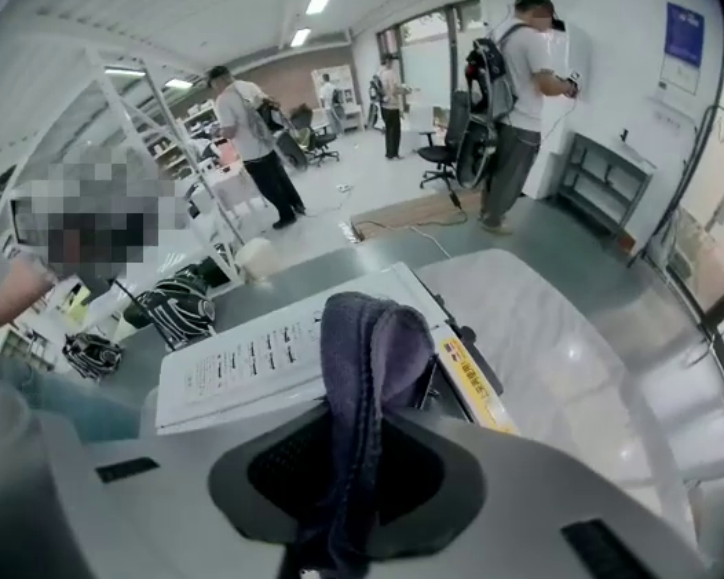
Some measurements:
**Question:** Which of these two is further from the camera: pixel (233, 263), pixel (322, 217)?
**Answer:** pixel (322, 217)

**Question:** Which of these two is further from the camera: pixel (361, 154), pixel (474, 381)?
**Answer:** pixel (361, 154)

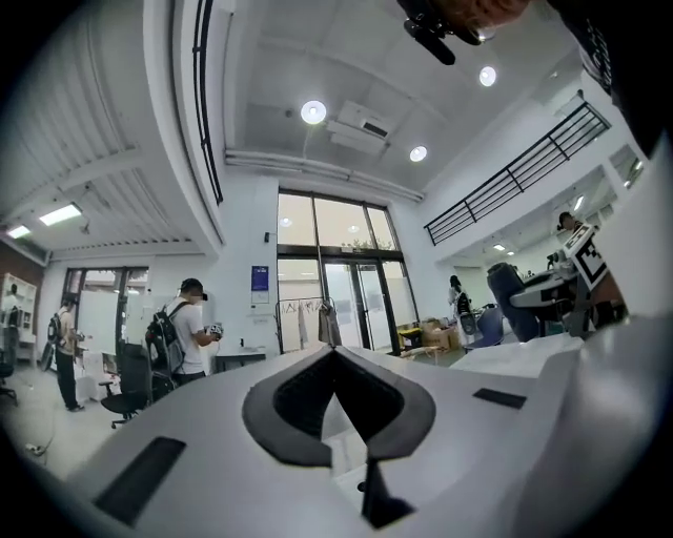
**Question:** Which of these two is further from the camera: pixel (251, 189), pixel (409, 233)?
**Answer:** pixel (409, 233)

**Question:** Which of these two is further from the camera: pixel (277, 144), pixel (301, 309)?
**Answer:** pixel (277, 144)

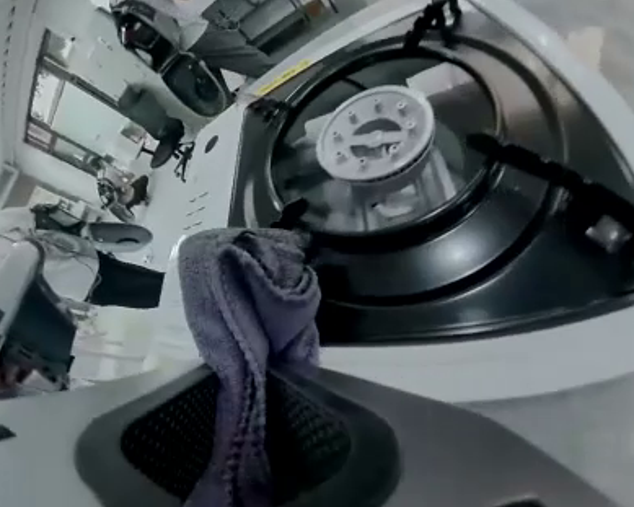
**Question:** Which of these two is further from the camera: pixel (132, 287), pixel (149, 85)?
**Answer:** pixel (149, 85)

**Question:** Which of these two is further from the camera: pixel (124, 72), pixel (163, 191)?
**Answer:** pixel (163, 191)

